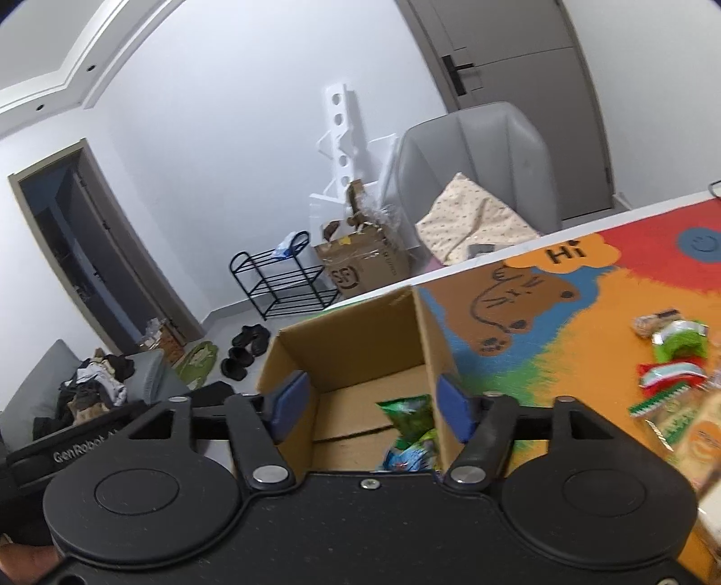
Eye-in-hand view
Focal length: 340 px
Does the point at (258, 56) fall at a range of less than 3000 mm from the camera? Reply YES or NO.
YES
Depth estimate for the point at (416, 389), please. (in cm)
The point at (416, 389) sits about 34 cm away.
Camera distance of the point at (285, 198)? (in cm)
204 cm, roughly.
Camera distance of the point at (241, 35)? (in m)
It's 1.44 m away.
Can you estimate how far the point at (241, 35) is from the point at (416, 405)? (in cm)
They're about 217 cm apart.
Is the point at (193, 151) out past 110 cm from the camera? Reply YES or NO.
YES
